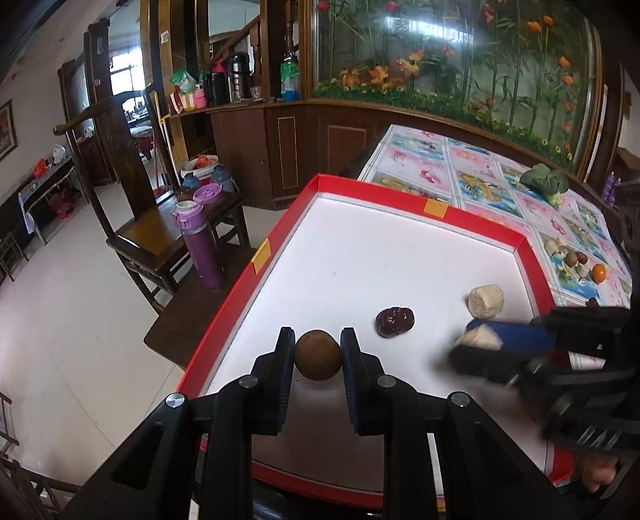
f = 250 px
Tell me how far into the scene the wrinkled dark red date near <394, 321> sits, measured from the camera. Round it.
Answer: 15 centimetres.
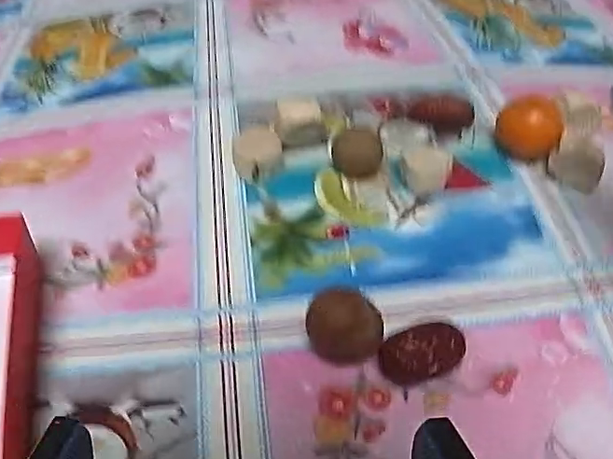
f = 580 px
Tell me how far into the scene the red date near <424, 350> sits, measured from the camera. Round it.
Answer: 18 centimetres.
